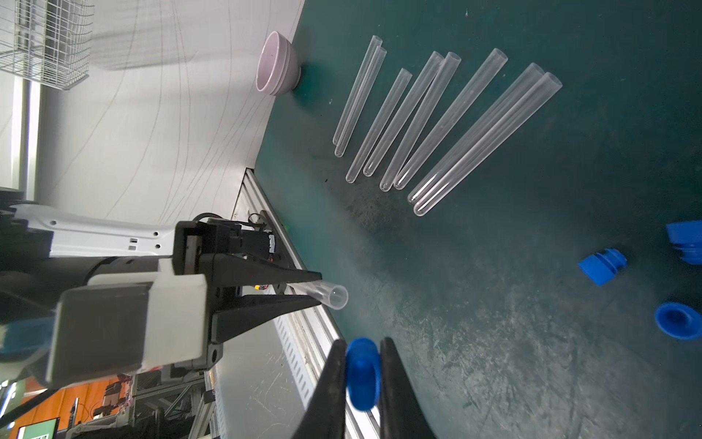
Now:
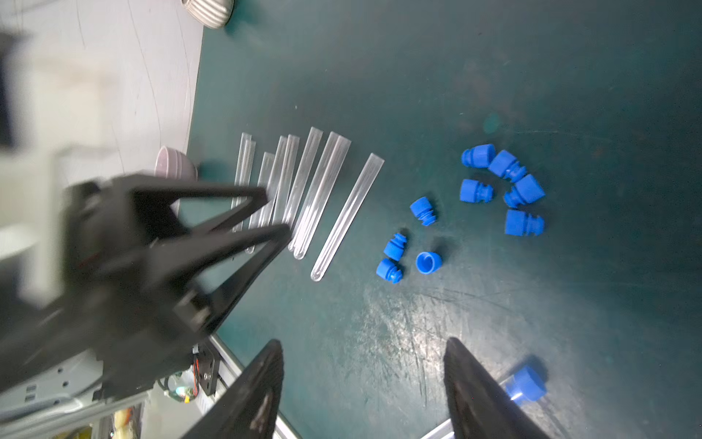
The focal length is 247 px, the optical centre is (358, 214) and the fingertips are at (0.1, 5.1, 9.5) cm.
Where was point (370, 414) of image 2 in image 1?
[468, 420]
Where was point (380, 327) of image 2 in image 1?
[521, 344]
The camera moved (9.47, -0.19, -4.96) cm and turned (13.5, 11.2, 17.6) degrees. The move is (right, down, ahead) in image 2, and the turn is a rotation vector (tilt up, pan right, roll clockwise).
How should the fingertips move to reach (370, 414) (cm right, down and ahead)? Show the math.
Match in image 1: (468, 420)
Lens distortion: small
With the camera's turn undone = (468, 420) rotated by (-13.5, -11.2, -17.6) degrees = (505, 466)
Shift in x = 505 - 370 = 135 px
Pixels from centre = 505 - 358 = 147 px
Depth = (focal length · move right - pixels from centre · move ahead) / shift = (247 · 9.47 - 147 · (-4.96)) / 135 = (2339.09 - (-729.12)) / 135 = 3068.21 / 135 = 22.7 cm
Right of the camera ≈ 1.0 cm
Down from the camera ≈ 17.2 cm
Offset = (right, down, depth) - fingertips = (1.0, 17.2, 22.7) - (0.1, 5.1, 9.5) = (0.9, 12.1, 13.2) cm
Between the fingers? no
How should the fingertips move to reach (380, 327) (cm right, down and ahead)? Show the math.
Match in image 1: (521, 344)
Lens distortion: small
With the camera's turn undone = (521, 344) rotated by (-13.5, -11.2, -17.6) degrees = (514, 354)
Shift in x = 514 - 380 = 134 px
Pixels from centre = 514 - 358 = 156 px
Depth = (focal length · move right - pixels from centre · move ahead) / shift = (247 · 9.47 - 156 · (-4.96)) / 134 = (2339.09 - (-773.76)) / 134 = 3112.85 / 134 = 23.2 cm
Right of the camera ≈ 2.0 cm
Down from the camera ≈ 9.9 cm
Offset = (right, down, depth) - fingertips = (2.0, 9.9, 23.2) - (0.1, 5.1, 9.5) = (1.9, 4.8, 13.7) cm
Between the fingers? no
